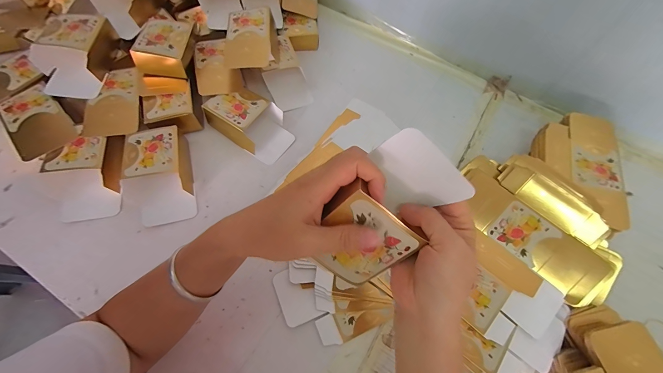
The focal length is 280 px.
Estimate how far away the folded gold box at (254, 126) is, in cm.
45.7
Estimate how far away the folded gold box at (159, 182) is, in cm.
40.5
